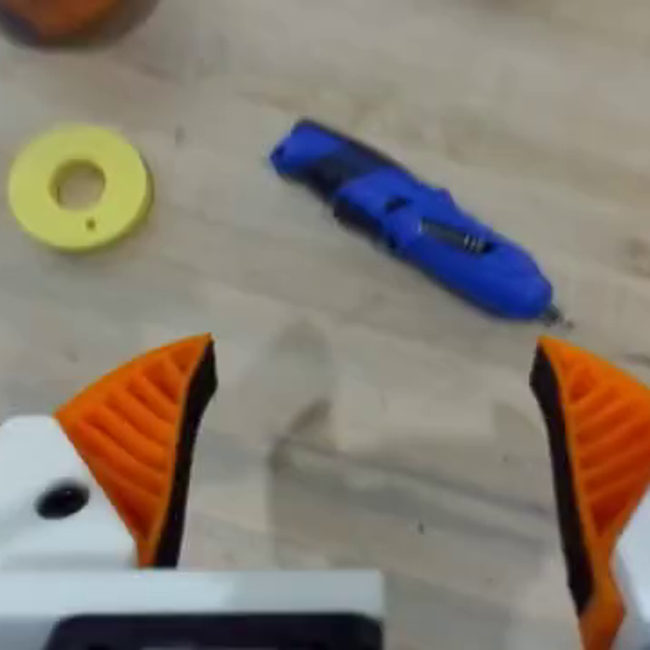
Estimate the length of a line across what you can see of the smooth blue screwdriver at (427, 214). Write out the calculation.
True span ~ 5.3 cm
Endpoints: (399, 259), (443, 191)
Apparent span = sqrt((443 - 399)**2 + (259 - 191)**2) = 81 px
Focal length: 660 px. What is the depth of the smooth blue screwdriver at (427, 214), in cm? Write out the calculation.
Distance from the camera = focal length * true span / apparent span = 660 * 5.3 / 81 = 43.2 cm
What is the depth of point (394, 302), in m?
0.45
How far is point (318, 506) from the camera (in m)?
0.42
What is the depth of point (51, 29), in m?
0.45
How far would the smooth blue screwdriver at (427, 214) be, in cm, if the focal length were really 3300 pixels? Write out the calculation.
Distance from the camera = focal length * true span / apparent span = 3300 * 5.3 / 81 = 215.9 cm
